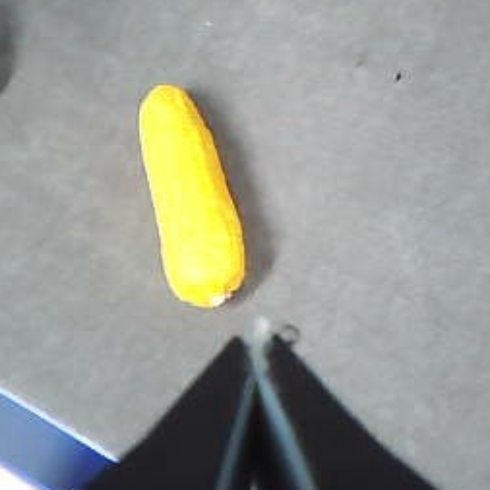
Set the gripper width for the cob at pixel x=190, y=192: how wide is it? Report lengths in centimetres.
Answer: 4.4 cm.
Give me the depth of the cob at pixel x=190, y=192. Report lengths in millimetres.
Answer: 459 mm.
